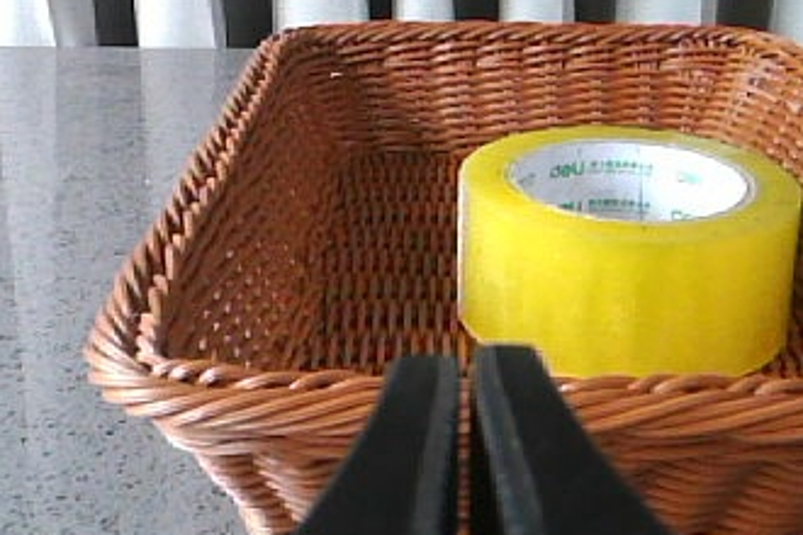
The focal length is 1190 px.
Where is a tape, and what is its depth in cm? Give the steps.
Position in the image: (621, 249)
Opposite edges: (458, 251), (794, 251)
Span in pixels = 794 - 458 = 336 px
Actual span: about 10.5 cm
Depth = focal length * actual span / span in pixels = 1190 * 10.5 / 336 = 37.2 cm
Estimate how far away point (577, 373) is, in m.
0.352
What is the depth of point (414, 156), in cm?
55.6
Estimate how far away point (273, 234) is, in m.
0.411
